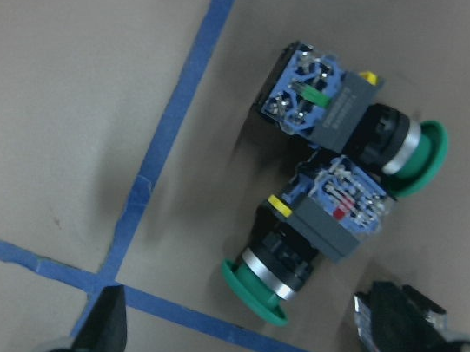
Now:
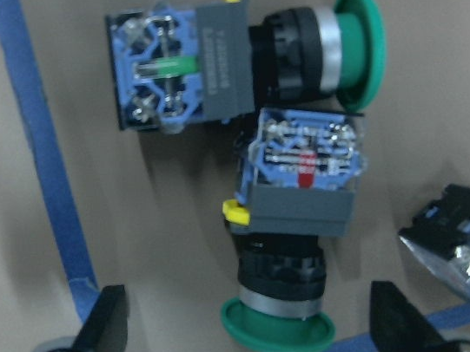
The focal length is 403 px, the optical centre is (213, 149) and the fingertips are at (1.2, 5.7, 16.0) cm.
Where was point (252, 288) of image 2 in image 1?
[258, 256]
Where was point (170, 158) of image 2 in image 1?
[256, 144]
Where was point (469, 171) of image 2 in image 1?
[424, 284]
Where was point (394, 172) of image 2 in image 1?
[380, 251]
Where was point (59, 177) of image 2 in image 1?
[182, 107]
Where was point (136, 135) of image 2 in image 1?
[246, 115]
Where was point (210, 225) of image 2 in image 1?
[247, 203]
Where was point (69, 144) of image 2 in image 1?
[203, 91]
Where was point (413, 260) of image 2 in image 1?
[351, 318]
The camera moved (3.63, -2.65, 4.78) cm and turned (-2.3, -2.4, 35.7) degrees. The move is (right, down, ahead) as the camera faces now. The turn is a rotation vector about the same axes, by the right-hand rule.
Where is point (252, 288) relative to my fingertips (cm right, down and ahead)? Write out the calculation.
Match in image 1: (258, 256)
Lens distortion: small
Without the rotation = (258, 256) rotated by (2.3, 2.4, -35.7) degrees = (323, 189)
Disparity in y = 189 - 288 = -99 px
Pixels from centre = 189 - 149 = 40 px
Depth = (focal length * move down - pixels from centre * move ahead) / disparity = (403 * (-2.65) - 40 * 4.78) / (-99) = (-1067.95 - 191.2) / (-99) = -1259.15 / (-99) = 12.7 cm
Right of the camera = (x - centre x) * depth / focal length = (252 - 213) * 12.7 / 403 = 1.2 cm
Down from the camera = (y - centre y) * depth / focal length = (288 - 149) * 12.7 / 403 = 4.4 cm
From the fingertips = (right, down, depth) - fingertips = (1.2, 4.4, 12.7) - (1.2, 5.7, 16.0) = (0.0, -1.3, -3.3) cm
Is that point where the fingertips would close? maybe
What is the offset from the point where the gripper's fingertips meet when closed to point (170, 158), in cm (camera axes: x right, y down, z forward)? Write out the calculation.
Match in image 1: (256, 144)
Lens distortion: small
Without the rotation = (256, 144) rotated by (2.3, 2.4, -35.7) degrees = (256, 99)
Disparity in x = 256 - 170 = 86 px
Pixels from centre = 256 - 213 = 43 px
Depth = (focal length * move right - pixels from centre * move ahead) / disparity = (403 * 3.63 - 43 * 4.78) / 86 = (1462.89 - 205.54) / 86 = 1257.35 / 86 = 14.6 cm
Right of the camera = (x - centre x) * depth / focal length = (170 - 213) * 14.6 / 403 = -1.6 cm
Down from the camera = (y - centre y) * depth / focal length = (158 - 149) * 14.6 / 403 = 0.3 cm
From the fingertips = (right, down, depth) - fingertips = (-1.6, 0.3, 14.6) - (1.2, 5.7, 16.0) = (-2.8, -5.4, -1.4) cm
Is that point where the fingertips would close? no
